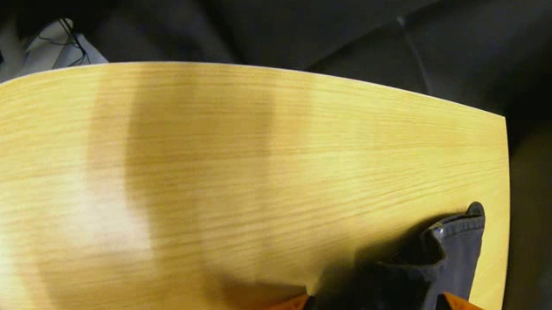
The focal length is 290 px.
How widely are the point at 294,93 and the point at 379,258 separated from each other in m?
0.159

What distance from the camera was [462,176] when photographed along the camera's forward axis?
0.868 feet

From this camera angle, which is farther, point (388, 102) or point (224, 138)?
point (388, 102)

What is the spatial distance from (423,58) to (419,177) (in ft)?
1.092

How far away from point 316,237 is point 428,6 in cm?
43.9

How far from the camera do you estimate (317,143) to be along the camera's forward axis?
193 millimetres

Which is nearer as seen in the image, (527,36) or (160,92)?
(160,92)

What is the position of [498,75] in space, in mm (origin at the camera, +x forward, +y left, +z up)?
(330, -337, 164)

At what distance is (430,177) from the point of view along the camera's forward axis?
0.791 feet

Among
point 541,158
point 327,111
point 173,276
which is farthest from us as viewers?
point 541,158

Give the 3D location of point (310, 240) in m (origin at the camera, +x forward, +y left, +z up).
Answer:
(0.181, -0.021, -0.065)

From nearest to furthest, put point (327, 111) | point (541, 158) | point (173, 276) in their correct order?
point (173, 276) < point (327, 111) < point (541, 158)

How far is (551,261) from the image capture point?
8.53 inches

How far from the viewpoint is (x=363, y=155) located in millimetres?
210

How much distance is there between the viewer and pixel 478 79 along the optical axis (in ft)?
1.199

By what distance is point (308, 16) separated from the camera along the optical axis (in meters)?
0.501

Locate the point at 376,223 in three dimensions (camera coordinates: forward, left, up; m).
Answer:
(0.205, -0.078, -0.062)

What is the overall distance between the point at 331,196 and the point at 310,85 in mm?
91

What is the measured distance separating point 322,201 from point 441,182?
0.149m

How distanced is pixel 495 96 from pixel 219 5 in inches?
23.92

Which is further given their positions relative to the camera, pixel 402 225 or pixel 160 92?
pixel 402 225

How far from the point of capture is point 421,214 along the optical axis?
22.9 centimetres

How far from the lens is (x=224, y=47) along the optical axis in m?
0.668
